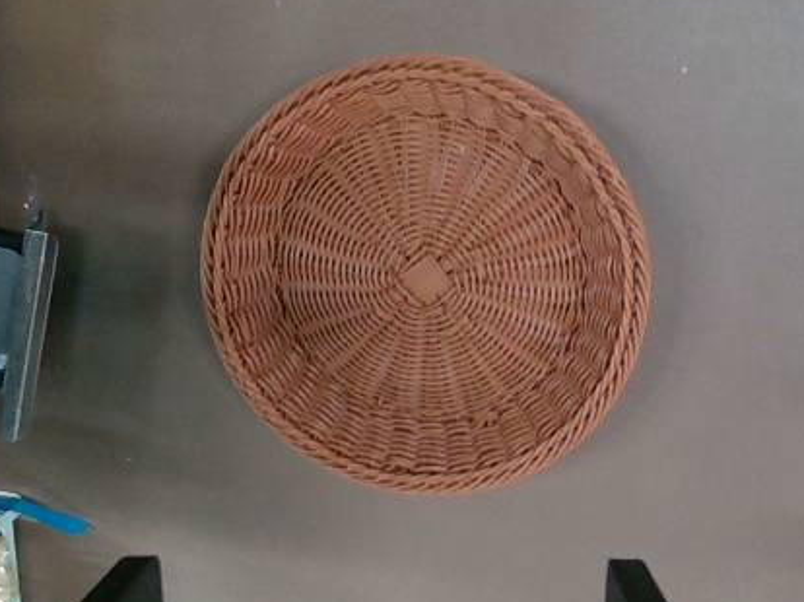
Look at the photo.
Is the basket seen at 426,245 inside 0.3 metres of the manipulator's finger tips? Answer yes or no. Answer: No.
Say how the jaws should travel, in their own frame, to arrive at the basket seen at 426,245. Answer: Right 0.001 metres; up 0.049 metres; forward 0.365 metres.
